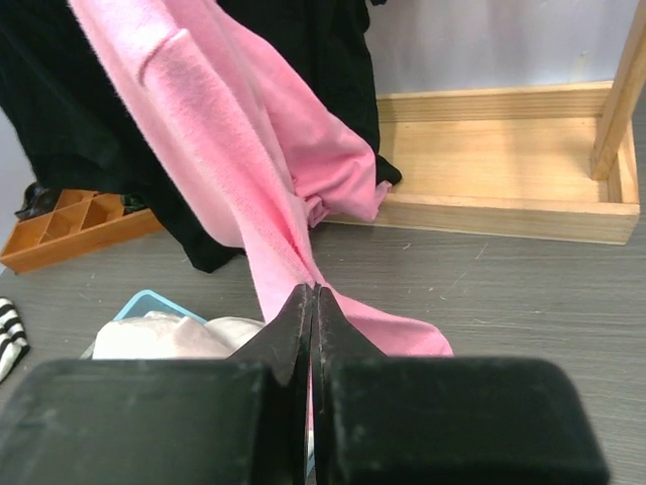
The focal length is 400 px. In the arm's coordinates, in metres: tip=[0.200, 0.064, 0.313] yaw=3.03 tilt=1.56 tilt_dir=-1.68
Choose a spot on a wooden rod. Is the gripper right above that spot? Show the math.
Wooden rod: pixel (627, 73)
Going straight down, the gripper lands at: (409, 462)
Error right in the picture ≈ 0.271 m
Error up in the picture ≈ 0.292 m
Picture right, in the arm's axes = (cos(yaw), sin(yaw)) = (cos(3.03), sin(3.03)) = (-0.994, 0.111)
Picture up, in the arm's axes = (-sin(yaw), cos(yaw)) = (-0.111, -0.994)
Move = error right · picture right + error up · picture up = 0.271 · (-0.994, 0.111) + 0.292 · (-0.111, -0.994) = (-0.302, -0.260) m
New position = tip + move = (0.200, 0.064) + (-0.302, -0.260) = (-0.102, -0.196) m
Length of the move = √((-0.302)² + (-0.260)²) = 0.399 m
Lined up (within 0.02 m)? 0.399 ≥ 0.02, so no
